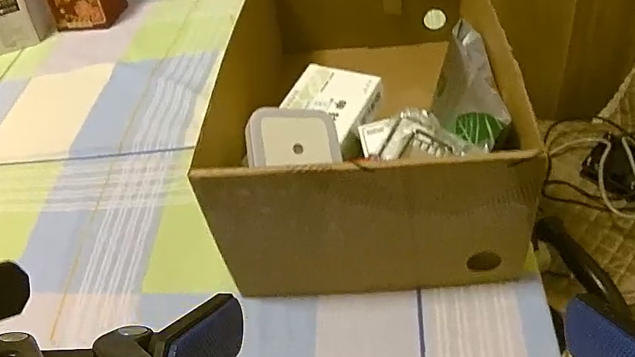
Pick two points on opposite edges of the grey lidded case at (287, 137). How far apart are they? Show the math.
Real size ~ 6.5 cm
Edges: (245, 139), (337, 135)
Apparent size = sqrt((337 - 245)**2 + (139 - 135)**2) = 92 px
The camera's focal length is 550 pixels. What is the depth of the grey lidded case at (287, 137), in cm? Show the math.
Depth = focal length * real size / apparent size = 550 * 6.5 / 92 = 38.9 cm
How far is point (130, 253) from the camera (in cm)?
41.9
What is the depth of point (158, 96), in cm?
57.1
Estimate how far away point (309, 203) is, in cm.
31.6
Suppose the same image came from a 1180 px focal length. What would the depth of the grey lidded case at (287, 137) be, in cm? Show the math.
Depth = focal length * real size / apparent size = 1180 * 6.5 / 92 = 83.4 cm
